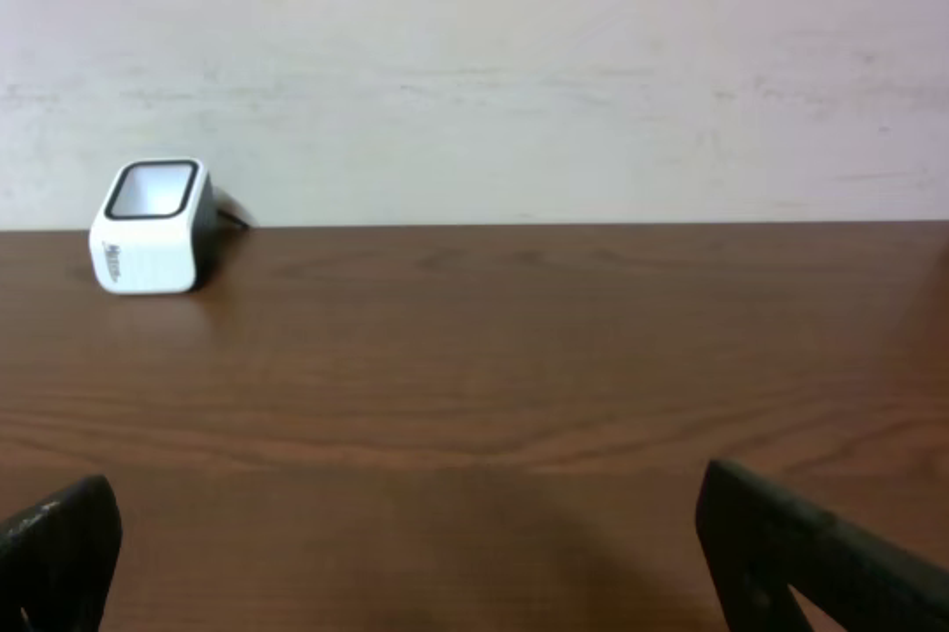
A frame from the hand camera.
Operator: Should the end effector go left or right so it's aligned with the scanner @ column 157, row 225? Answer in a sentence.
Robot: To center on the scanner @ column 157, row 225, the arm must translate left.
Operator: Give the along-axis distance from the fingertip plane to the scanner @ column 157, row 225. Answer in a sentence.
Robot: For the fingertips to be even with the scanner @ column 157, row 225, the arm must advance 38.7 cm.
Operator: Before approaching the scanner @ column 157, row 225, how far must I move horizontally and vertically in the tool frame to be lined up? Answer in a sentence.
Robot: The sideways and vertical offset from the gripper's axis to the scanner @ column 157, row 225 is 20.1 cm left and 5.8 cm down.
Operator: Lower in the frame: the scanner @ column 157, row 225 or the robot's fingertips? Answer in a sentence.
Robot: In the frame, the robot's fingertips appear lower than the scanner @ column 157, row 225.
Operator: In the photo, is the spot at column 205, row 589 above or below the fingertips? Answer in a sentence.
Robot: In the photo, the spot at column 205, row 589 is below the fingertips.
